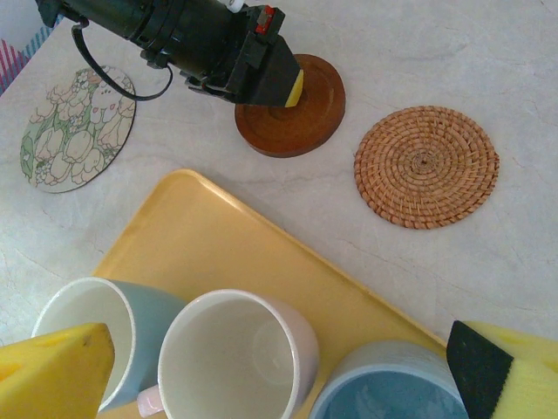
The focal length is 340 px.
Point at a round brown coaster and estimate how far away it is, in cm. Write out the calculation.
Location: (427, 163)
Edges: (363, 198), (487, 136)
Span in pixels = sqrt((487 - 363)**2 + (198 - 136)**2) = 139 px
Real span ~ 10.6 cm
Depth = focal length * real span / span in pixels = 340 * 10.6 / 139 = 25.9 cm
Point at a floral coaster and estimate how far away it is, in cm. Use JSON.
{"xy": [78, 128], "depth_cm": 42.9}
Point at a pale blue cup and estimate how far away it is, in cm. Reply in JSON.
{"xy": [390, 379], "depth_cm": 23.5}
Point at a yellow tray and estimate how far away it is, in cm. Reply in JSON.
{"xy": [194, 242], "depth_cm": 32.4}
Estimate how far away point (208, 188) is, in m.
0.334
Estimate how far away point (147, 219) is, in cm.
34.8
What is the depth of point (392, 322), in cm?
24.9
